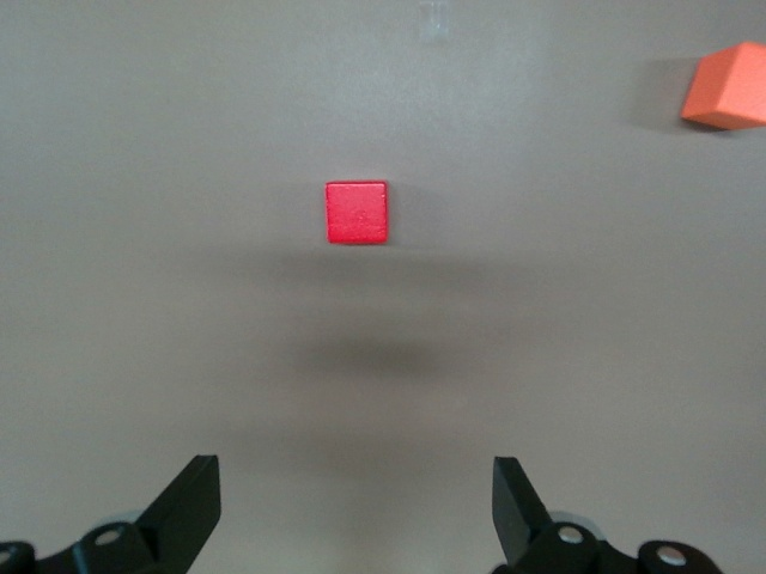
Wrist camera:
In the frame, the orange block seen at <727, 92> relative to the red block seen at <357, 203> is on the right.
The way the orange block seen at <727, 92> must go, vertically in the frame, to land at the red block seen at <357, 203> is down.
